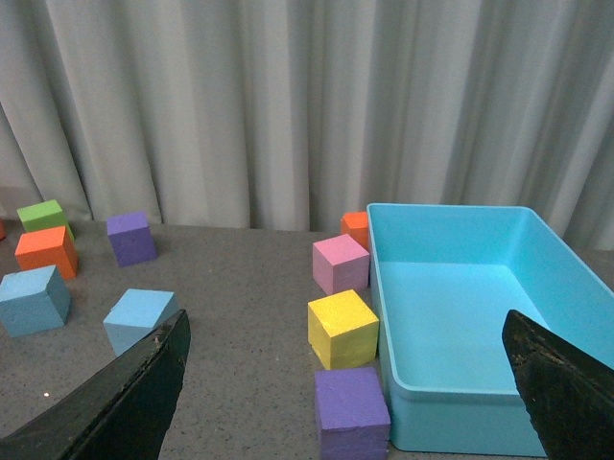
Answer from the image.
The lateral and vertical move bringing the gripper in line with the purple cube at 352,419 is 1 in right and 9 in down.
The gripper's remaining advance to be level with the purple cube at 352,419 is 5 in.
